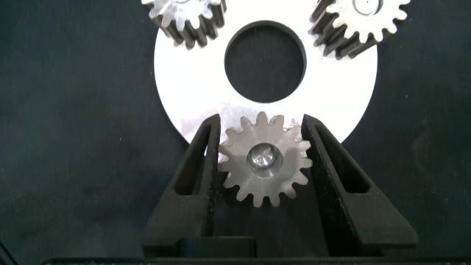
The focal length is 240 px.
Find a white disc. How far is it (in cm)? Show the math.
Pixel: (331, 96)
Edge pixels: (154, 71), (376, 71)
Size in pixels = 376 − 154 = 222 px
Real size ≈ 13.5 cm
Depth = focal length × real size ÷ size in pixels = 240 × 13.5 ÷ 222 = 14.6 cm
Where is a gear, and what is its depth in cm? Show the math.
Pixel: (266, 161)
Edge pixels: (255, 206), (273, 117)
Size in pixels = √((273 − 255)² + (206 − 117)²) = 91 px
Real size ≈ 3.9 cm
Depth = focal length × real size ÷ size in pixels = 240 × 3.9 ÷ 91 = 10.3 cm
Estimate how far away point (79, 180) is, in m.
0.159
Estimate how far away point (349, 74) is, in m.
0.145
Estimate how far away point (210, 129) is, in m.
0.106
